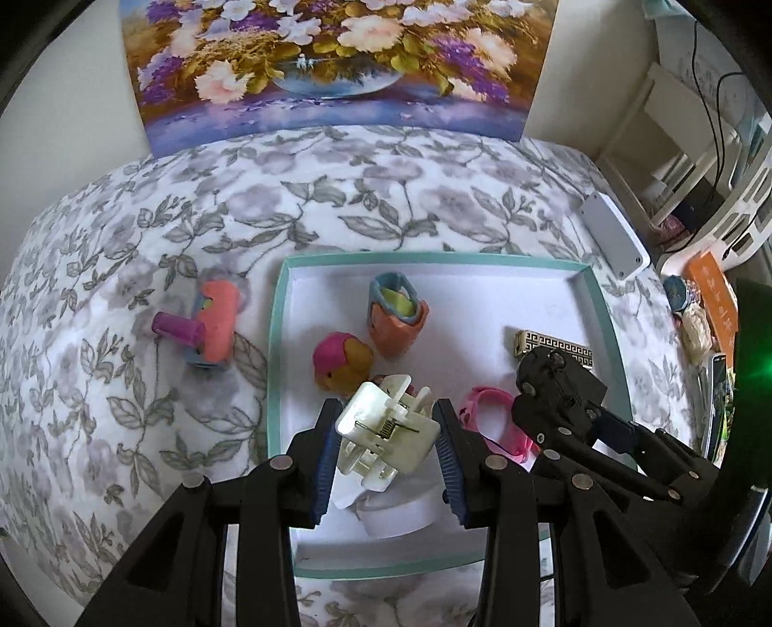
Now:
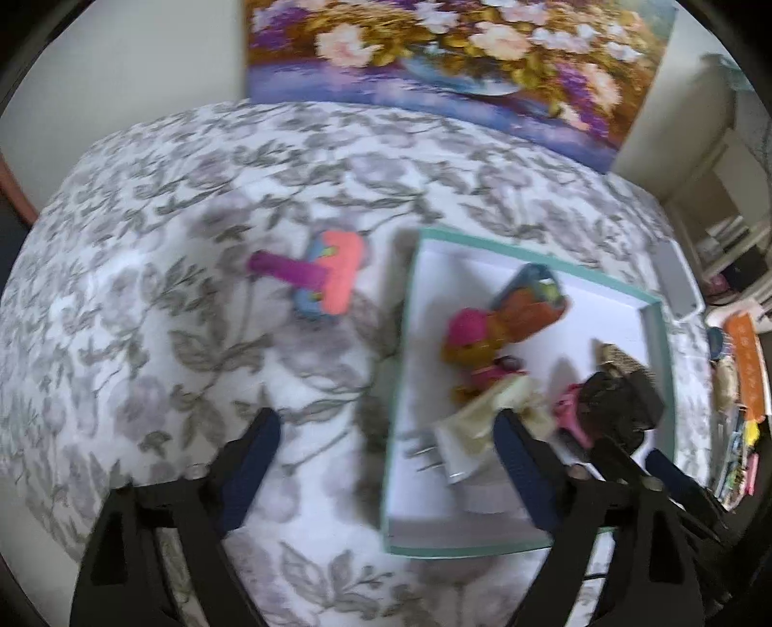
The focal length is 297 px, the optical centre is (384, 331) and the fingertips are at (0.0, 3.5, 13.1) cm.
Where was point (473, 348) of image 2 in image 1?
[333, 375]
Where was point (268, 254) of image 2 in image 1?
[164, 315]
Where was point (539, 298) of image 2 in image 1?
[387, 312]
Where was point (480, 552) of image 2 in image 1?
[403, 572]
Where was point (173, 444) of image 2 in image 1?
[127, 494]
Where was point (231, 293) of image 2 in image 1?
[144, 356]
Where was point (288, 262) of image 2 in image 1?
[177, 320]
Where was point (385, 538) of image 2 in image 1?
[298, 561]
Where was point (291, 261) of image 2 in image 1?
[180, 318]
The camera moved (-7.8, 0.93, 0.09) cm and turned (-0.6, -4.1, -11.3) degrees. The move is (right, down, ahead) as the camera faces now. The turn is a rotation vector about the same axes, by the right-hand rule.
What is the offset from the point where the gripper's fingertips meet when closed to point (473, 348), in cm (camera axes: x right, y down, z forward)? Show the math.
Same point in image 1: (333, 375)
Lens distortion: small
Corrected for the turn = (333, 375) rotated by (0.6, 4.1, 11.3) degrees = (347, 363)
Shift in x = 347 − 473 = -126 px
Pixels from centre = 347 − 384 = -37 px
Depth = (focal length × move right − pixels from centre × move ahead) / shift = (297 × (-7.8) − (-37) × 0.09) / (-126) = (-2316.6 − (-3.33)) / (-126) = -2313.27 / (-126) = 18.4 cm
Right of the camera ≈ 5.7 cm
Down from the camera ≈ 1.1 cm
Offset = (right, down, depth) − fingertips = (5.7, 1.1, 18.4) − (0.0, 3.5, 13.1) = (5.7, -2.4, 5.3) cm
Between the fingers? no
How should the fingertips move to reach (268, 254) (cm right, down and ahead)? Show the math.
Same point in image 1: (164, 315)
Lens distortion: too large to triangulate
Depth ≈ 21.4 cm
Right of the camera ≈ -9.1 cm
Down from the camera ≈ -6.0 cm
Offset = (right, down, depth) − fingertips = (-9.1, -6.0, 21.4) − (0.0, 3.5, 13.1) = (-9.1, -9.5, 8.3) cm
Between the fingers? no
